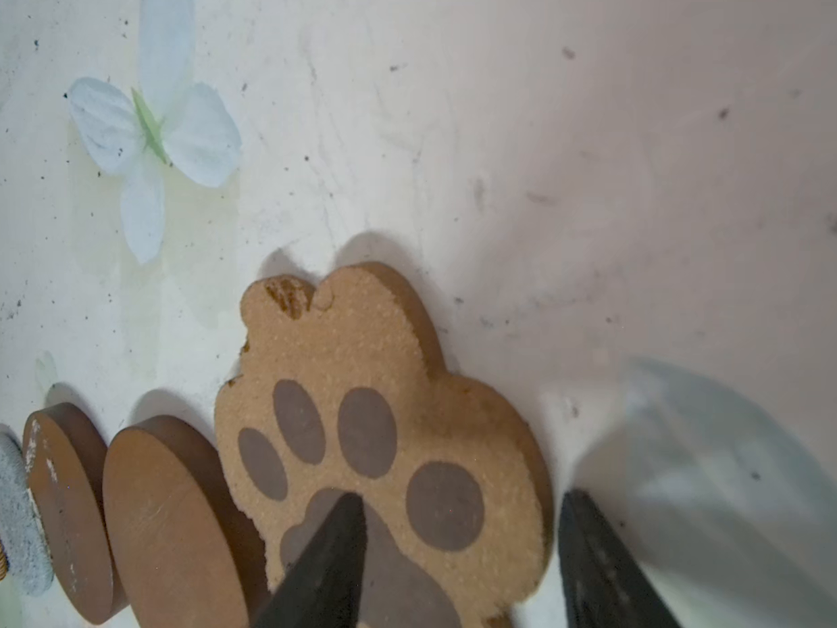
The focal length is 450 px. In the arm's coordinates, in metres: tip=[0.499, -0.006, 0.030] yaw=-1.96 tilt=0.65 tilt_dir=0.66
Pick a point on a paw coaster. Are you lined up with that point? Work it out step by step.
Paw coaster: at (387, 433)
Going straight down, the gripper lands at: (477, 495)
Error right in the image ≈ -0.026 m
Error up in the image ≈ 0.007 m
Image right, in the arm's axes = (cos(yaw), sin(yaw)) = (cos(-1.96), sin(-1.96)) = (-0.379, -0.925)
Image up, in the arm's axes = (-sin(yaw), cos(yaw)) = (0.925, -0.379)
Move = error right * image right + error up * image up = -0.026 * (-0.379, -0.925) + 0.007 * (0.925, -0.379) = (0.016, 0.021) m
Target = tip + move = (0.499, -0.006) + (0.016, 0.021) = (0.515, 0.015) m
Length of the move = sqrt(0.016^2 + 0.021^2) = 0.026 m
Lined up (within 0.02 m)? 0.026 >= 0.02, so no
